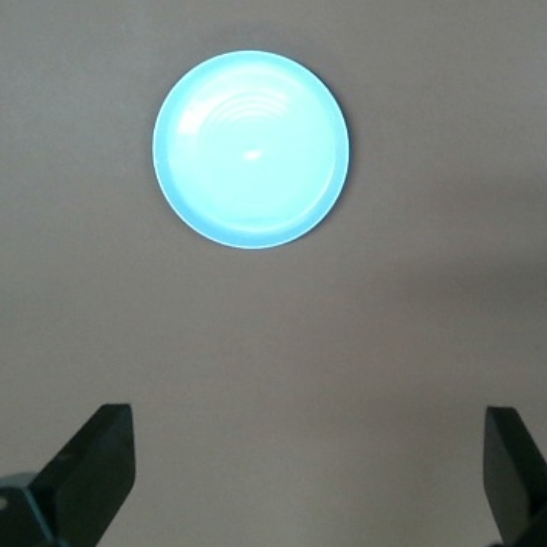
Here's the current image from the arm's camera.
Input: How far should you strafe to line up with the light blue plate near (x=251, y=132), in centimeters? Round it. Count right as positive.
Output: -8
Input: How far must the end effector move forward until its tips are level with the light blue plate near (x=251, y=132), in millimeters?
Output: 415
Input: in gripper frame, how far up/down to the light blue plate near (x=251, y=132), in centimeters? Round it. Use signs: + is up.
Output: 11
